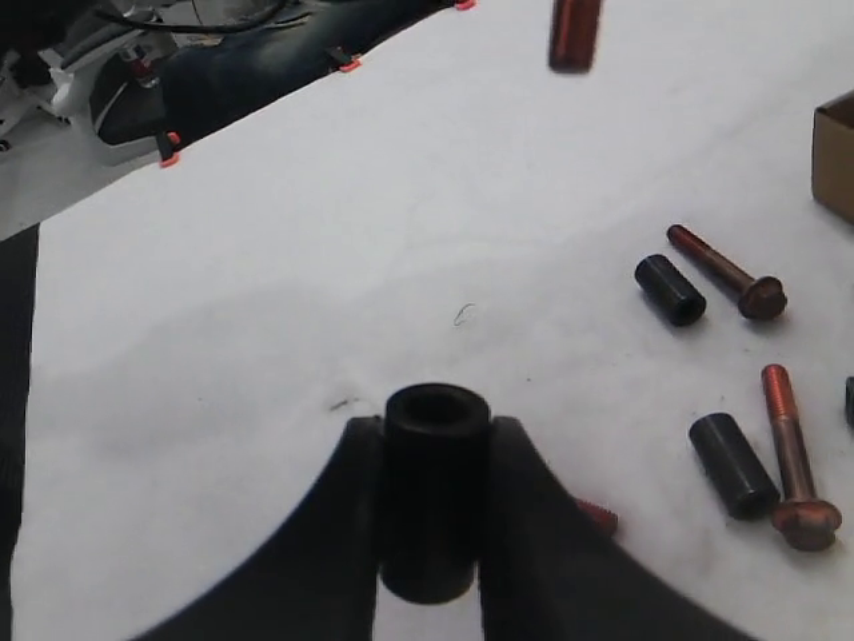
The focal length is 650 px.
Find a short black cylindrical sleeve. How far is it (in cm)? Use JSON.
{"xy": [433, 520], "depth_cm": 10.3}
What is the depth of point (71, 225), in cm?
57.1
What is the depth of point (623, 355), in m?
0.298
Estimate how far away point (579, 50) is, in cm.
12.4
